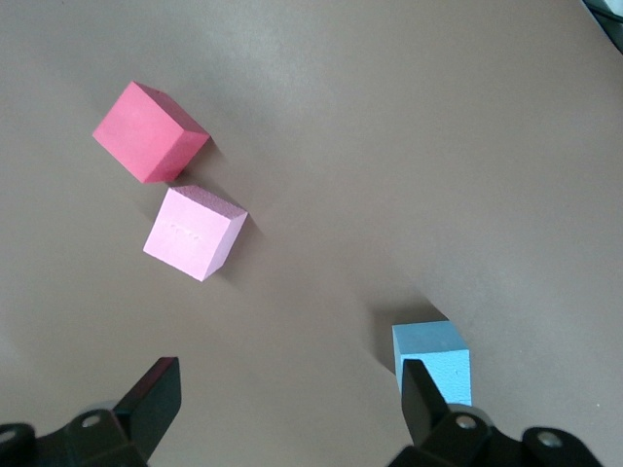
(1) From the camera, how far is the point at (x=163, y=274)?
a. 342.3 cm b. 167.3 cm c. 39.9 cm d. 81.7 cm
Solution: c. 39.9 cm
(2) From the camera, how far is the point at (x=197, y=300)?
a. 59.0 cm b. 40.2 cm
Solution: b. 40.2 cm
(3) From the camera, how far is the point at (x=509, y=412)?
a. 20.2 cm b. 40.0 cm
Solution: b. 40.0 cm
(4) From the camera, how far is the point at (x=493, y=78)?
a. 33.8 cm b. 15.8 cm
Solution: a. 33.8 cm
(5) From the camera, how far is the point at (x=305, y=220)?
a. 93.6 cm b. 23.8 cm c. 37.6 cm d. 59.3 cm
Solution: c. 37.6 cm
